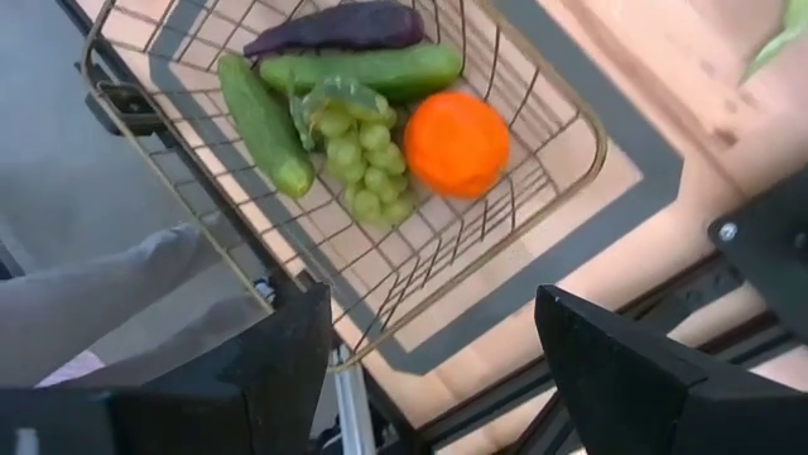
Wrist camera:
What distance is the orange tomato from the camera at in inches?
11 inches.
Quick check: width of the orange tomato in inches?
3 inches.
Estimate the distance between the camera and the purple eggplant. (Unit: inches)
12 inches.
how far away is the purple eggplant at (342, 27) from the orange tomato at (457, 142)
(Unit: inches)
5 inches.
